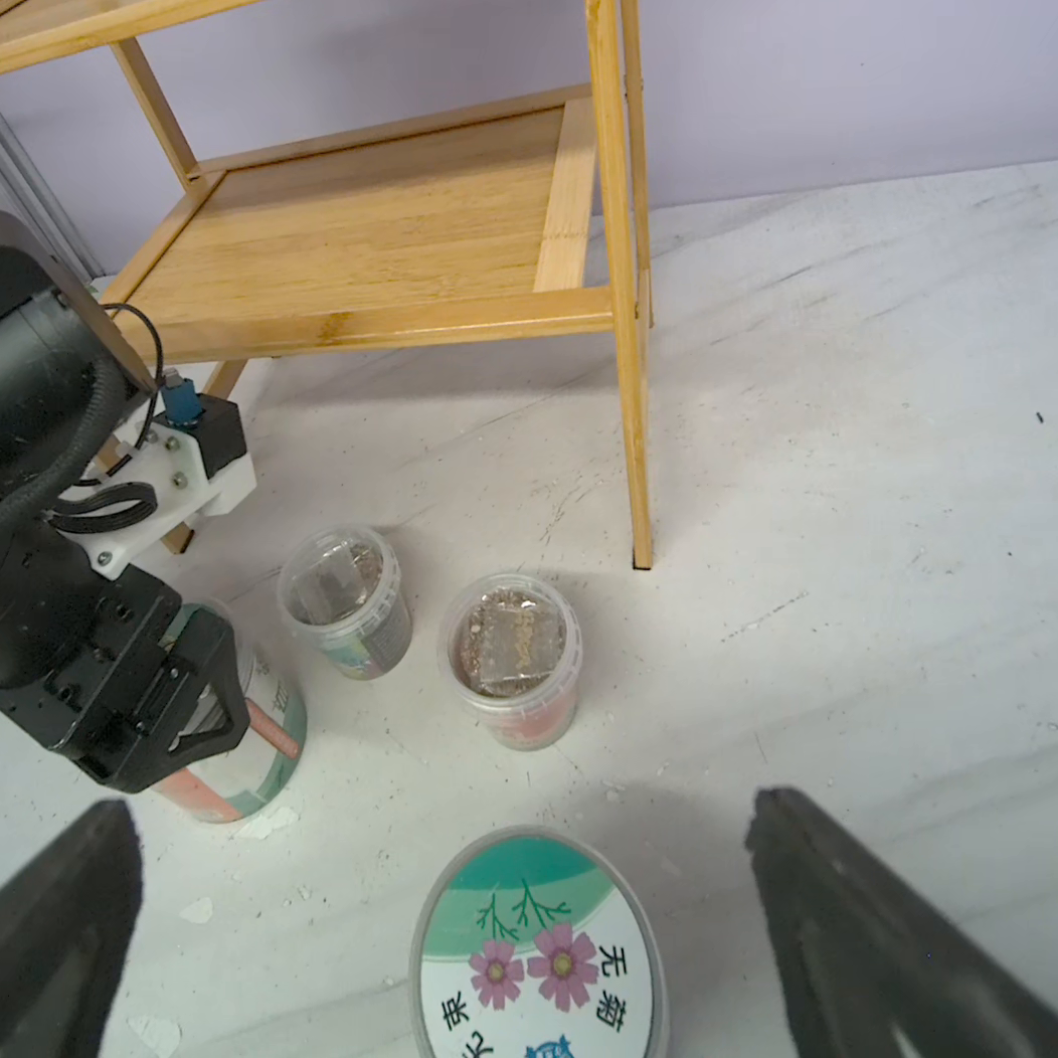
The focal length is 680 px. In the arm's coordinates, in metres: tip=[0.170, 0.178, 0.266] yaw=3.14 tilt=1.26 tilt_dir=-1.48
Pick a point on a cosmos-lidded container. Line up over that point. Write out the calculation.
Cosmos-lidded container: at (536, 951)
Where the gripper would land: (594, 1019)
Offset right in the image ≈ -0.017 m
Offset up in the image ≈ 0.016 m
Image right, in the arm's axes = (cos(yaw), sin(yaw)) = (cos(3.14), sin(3.14)) = (-1.000, 0.002)
Image up, in the arm's axes = (-sin(yaw), cos(yaw)) = (-0.002, -1.000)
Move = offset right · image right + offset up · image up = -0.017 · (-1.000, 0.002) + 0.016 · (-0.002, -1.000) = (0.017, -0.016) m
Target = tip + move = (0.170, 0.178) + (0.017, -0.016) = (0.187, 0.162) m
Distance to move = √(0.017² + (-0.016)²) = 0.023 m
Lined up already (within 0.02 m)? 0.023 ≥ 0.02, so no
